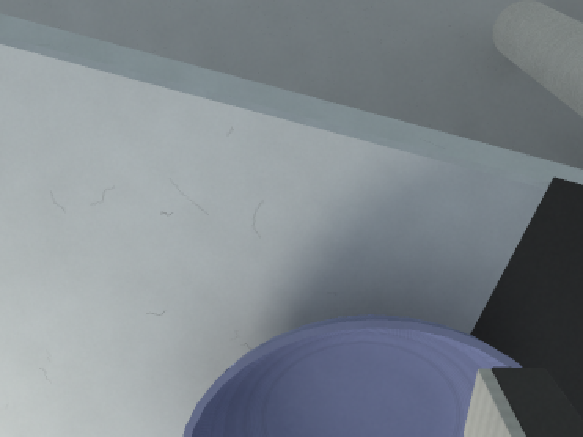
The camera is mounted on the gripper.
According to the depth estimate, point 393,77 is 1109 millimetres from the camera.
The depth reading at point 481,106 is 1135 millimetres.
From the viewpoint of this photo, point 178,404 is 277 millimetres away.
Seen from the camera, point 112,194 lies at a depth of 233 millimetres.
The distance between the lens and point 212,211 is 237 millimetres.
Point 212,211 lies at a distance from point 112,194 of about 36 millimetres.
